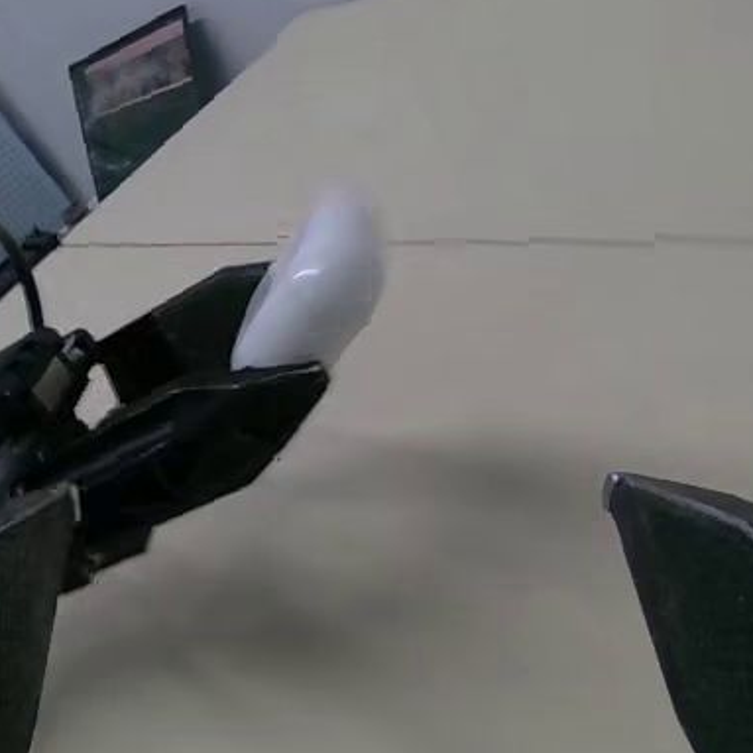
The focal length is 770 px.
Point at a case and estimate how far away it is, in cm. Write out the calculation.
Pixel: (313, 284)
Edge pixels: (271, 264), (366, 323)
Span in pixels = sqrt((366 - 271)^2 + (323 - 264)^2) = 112 px
Actual span ≈ 2.6 cm
Depth = focal length * actual span / span in pixels = 770 * 2.6 / 112 = 17.9 cm
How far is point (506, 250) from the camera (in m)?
0.353
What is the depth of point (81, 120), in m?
1.230
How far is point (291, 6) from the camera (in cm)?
89.6
